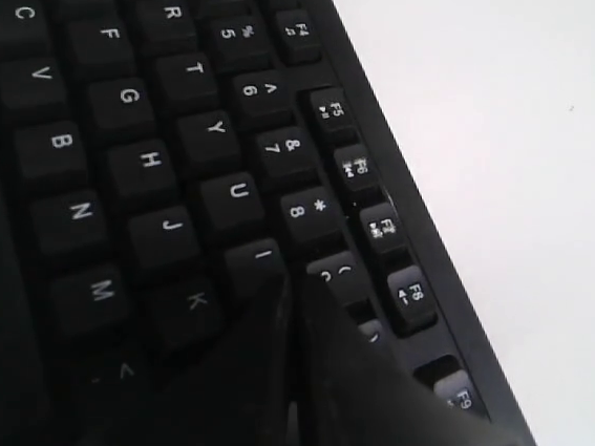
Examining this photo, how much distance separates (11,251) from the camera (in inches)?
4.51

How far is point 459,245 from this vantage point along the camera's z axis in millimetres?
181

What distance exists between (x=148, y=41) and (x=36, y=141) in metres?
0.041

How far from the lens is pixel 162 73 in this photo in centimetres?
13.8

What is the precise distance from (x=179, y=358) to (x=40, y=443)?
31 millimetres

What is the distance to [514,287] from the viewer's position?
0.185 m

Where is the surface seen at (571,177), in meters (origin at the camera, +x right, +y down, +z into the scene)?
(0.110, -0.018, 0.211)

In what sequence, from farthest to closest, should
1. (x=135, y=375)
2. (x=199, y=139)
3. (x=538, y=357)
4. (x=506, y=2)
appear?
(x=506, y=2) > (x=538, y=357) > (x=199, y=139) > (x=135, y=375)

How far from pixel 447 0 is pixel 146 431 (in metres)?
0.215

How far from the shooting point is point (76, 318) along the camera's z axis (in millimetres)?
114

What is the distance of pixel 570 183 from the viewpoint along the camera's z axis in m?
0.209

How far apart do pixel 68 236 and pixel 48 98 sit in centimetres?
3.6

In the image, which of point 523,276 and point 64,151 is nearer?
point 64,151

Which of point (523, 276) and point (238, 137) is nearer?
point (238, 137)

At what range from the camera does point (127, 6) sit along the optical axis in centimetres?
14.3

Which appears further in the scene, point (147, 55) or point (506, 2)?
point (506, 2)

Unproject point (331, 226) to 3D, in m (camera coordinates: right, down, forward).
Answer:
(0.009, 0.001, 0.140)

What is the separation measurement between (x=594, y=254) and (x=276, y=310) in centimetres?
15.7

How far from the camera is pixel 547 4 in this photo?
0.241m

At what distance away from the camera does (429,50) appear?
20.5 centimetres

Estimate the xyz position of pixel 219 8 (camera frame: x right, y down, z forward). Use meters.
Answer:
(-0.023, -0.064, 0.152)

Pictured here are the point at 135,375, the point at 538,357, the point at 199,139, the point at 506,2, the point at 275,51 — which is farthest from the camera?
the point at 506,2

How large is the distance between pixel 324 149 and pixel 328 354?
0.256 ft
